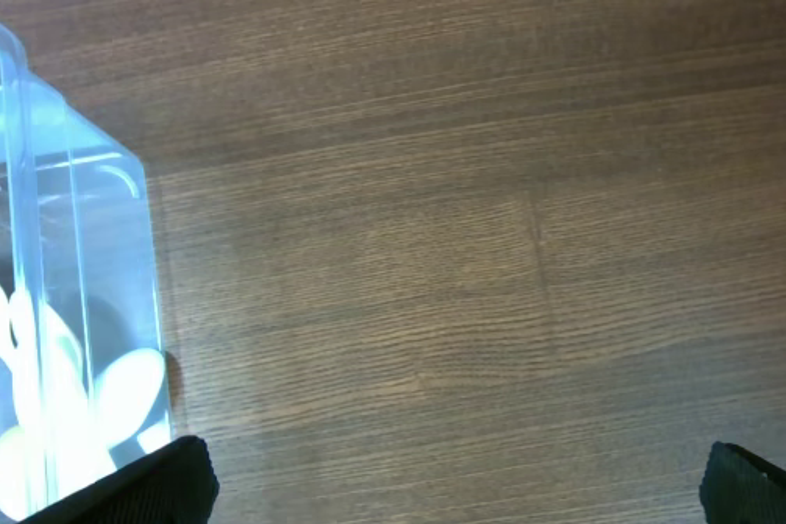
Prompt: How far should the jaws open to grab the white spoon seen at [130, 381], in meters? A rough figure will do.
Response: 0.03 m

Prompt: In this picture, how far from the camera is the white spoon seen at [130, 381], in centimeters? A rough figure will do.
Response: 25 cm

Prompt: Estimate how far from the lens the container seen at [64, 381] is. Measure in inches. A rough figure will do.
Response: 10 in

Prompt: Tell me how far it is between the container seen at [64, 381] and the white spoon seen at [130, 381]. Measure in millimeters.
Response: 27 mm

